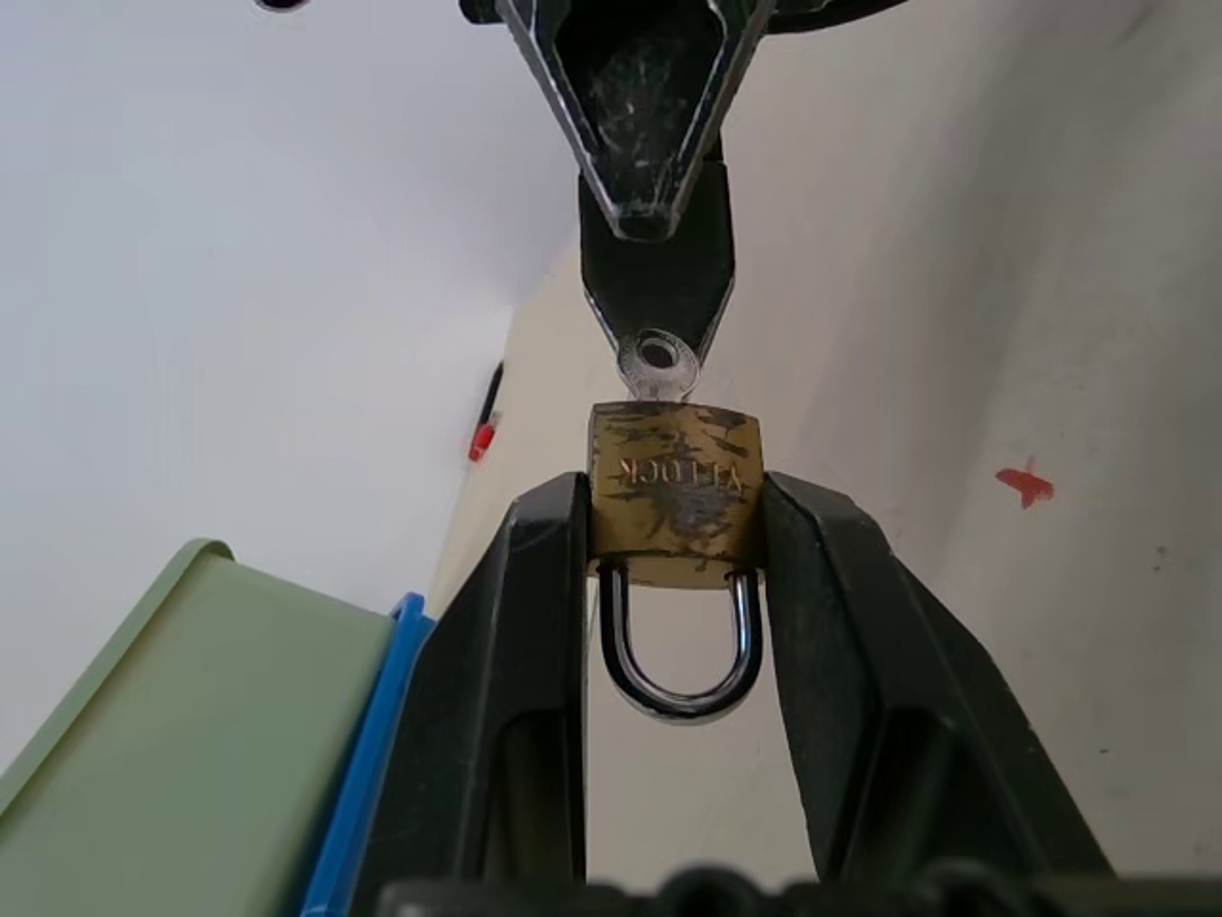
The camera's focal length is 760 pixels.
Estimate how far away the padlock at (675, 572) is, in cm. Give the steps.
True size: about 3.9 cm
Edge pixels: (675, 404), (675, 721)
Size in pixels = 721 - 404 = 317 px
Distance = focal length * true size / size in pixels = 760 * 3.9 / 317 = 9.4 cm
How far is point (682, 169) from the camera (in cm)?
8.4
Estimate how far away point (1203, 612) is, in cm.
12.3
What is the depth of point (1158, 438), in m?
0.142
